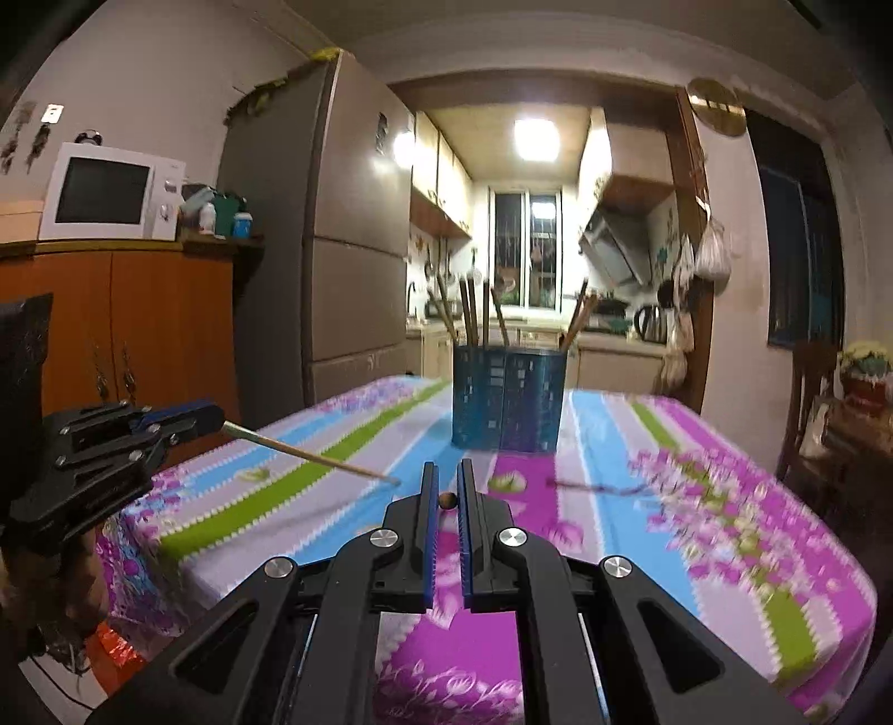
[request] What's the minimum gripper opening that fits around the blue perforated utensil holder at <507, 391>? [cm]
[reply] About 14 cm, judging by the image.
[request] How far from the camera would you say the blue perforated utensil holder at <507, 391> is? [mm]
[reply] It's roughly 428 mm from the lens.
